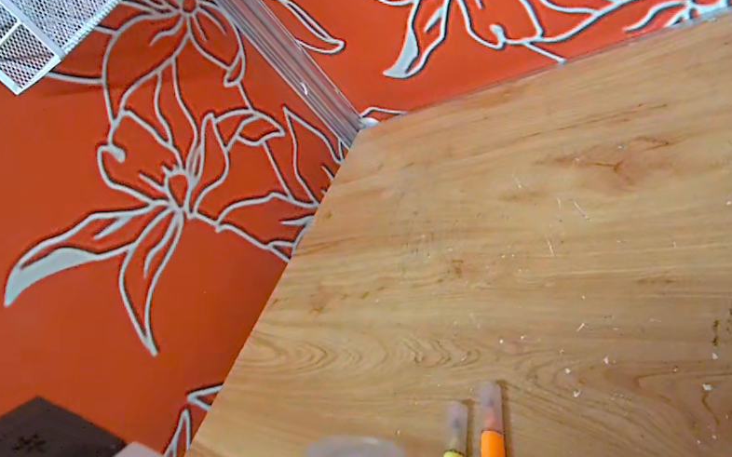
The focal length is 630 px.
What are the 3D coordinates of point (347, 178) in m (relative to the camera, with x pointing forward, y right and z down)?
(0.842, -0.026, -0.067)

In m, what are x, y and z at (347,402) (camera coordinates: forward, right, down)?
(0.569, -0.017, 0.139)

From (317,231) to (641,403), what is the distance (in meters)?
0.483

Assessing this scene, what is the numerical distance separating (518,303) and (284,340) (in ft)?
0.961

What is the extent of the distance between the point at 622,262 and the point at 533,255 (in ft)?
0.263

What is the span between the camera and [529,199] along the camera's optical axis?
56.9 cm

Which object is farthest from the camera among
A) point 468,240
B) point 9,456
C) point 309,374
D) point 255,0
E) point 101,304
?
point 255,0

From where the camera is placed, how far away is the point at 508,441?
43.8 cm

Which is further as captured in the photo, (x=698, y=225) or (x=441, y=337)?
(x=441, y=337)

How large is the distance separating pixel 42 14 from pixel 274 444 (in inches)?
16.43

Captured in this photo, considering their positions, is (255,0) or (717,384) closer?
(717,384)

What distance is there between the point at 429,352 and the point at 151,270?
36.6cm

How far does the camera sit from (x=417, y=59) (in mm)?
789

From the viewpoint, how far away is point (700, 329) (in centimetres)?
39.1

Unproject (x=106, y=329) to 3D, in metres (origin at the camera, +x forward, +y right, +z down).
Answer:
(0.699, -0.285, 0.100)

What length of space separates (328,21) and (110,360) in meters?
0.466

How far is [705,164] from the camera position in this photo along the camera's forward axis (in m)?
0.460

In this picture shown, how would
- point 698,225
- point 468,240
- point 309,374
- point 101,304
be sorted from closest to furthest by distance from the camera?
point 698,225 → point 468,240 → point 309,374 → point 101,304

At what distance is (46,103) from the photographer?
67.0 centimetres

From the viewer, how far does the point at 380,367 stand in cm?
57.0

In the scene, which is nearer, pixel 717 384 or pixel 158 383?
pixel 717 384

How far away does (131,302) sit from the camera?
72.0cm

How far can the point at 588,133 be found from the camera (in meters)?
0.568
